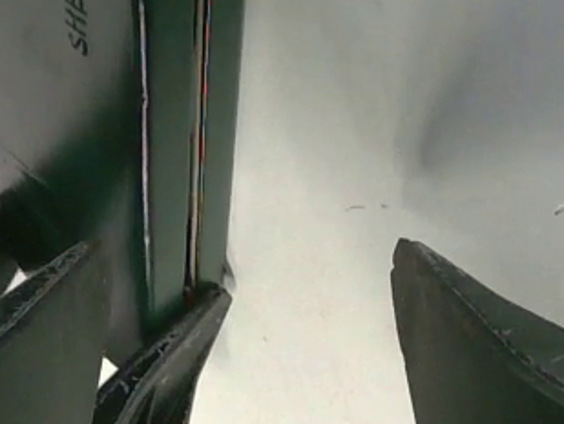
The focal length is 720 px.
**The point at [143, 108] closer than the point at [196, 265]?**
Yes

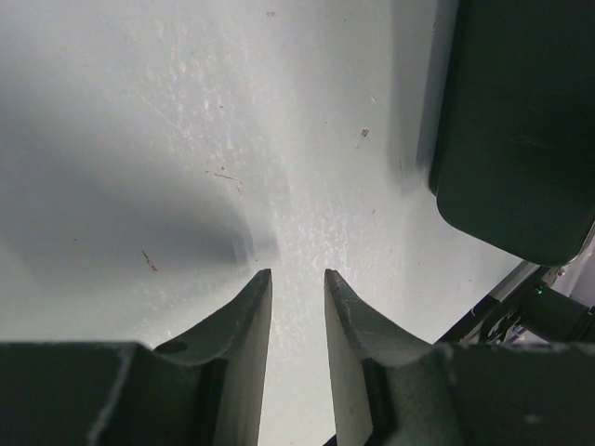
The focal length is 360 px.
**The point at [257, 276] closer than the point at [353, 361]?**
No

